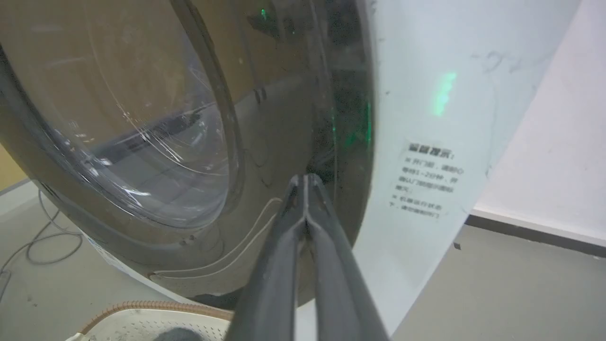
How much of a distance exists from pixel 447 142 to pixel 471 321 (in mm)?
611

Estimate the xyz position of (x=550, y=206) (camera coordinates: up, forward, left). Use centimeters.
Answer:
(-10.5, 60.8, -68.9)

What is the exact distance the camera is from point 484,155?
10.6 cm

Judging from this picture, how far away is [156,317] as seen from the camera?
0.375 meters

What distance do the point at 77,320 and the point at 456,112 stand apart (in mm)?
746

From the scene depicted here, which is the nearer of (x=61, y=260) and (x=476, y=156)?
(x=476, y=156)

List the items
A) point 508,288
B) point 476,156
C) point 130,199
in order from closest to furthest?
point 476,156 → point 130,199 → point 508,288

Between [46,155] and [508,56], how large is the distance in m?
0.448

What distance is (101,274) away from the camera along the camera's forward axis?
554 millimetres

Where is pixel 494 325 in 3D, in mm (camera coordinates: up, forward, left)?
(-351, 491, -432)

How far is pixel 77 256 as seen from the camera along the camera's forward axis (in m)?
0.590

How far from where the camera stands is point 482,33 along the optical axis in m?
0.087

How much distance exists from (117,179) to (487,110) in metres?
0.380

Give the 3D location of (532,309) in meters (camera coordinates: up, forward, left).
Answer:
(-0.337, 0.516, -0.551)

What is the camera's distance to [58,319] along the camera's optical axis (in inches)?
18.28

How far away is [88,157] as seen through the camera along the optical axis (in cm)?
29.5

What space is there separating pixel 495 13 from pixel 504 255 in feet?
2.668

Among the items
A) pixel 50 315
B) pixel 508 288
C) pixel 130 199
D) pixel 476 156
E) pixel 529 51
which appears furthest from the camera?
pixel 508 288

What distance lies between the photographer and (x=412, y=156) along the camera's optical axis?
0.116 meters

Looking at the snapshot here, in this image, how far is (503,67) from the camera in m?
0.089

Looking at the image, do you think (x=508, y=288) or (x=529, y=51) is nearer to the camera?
(x=529, y=51)

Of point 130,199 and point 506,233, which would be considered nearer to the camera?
point 130,199

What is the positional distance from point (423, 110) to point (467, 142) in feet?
0.084
